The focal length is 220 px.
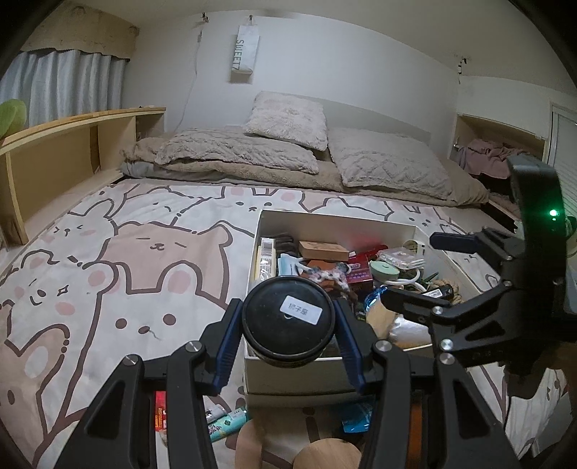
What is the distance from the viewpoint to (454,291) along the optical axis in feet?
0.802

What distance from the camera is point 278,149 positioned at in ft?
2.795

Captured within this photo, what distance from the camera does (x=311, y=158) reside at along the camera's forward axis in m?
0.890

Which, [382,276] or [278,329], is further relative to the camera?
[382,276]

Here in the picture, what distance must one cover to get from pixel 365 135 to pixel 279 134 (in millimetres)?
461

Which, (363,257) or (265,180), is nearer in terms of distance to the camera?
(363,257)

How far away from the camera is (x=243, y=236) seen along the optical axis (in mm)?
503

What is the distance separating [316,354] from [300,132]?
3.240ft

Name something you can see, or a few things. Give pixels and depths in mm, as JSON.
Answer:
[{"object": "blue packet", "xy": [357, 418], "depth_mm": 163}, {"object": "white box", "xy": [324, 220], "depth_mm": 368}, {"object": "cartoon-animal bedspread", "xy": [126, 259], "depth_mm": 362}, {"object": "round black jar", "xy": [289, 321], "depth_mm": 104}]

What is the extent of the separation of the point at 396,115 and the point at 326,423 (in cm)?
151.6

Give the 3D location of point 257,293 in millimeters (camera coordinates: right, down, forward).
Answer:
(-15, 24, 114)

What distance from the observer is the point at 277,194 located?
2.349 feet

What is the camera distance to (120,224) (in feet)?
1.499

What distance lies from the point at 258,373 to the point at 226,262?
28.9 centimetres

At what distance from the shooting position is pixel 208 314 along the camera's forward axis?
303mm

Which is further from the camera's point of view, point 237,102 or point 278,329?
point 237,102

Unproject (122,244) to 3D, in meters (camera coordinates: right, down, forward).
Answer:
(-0.363, -0.007, 0.396)

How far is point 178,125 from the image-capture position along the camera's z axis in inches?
40.81
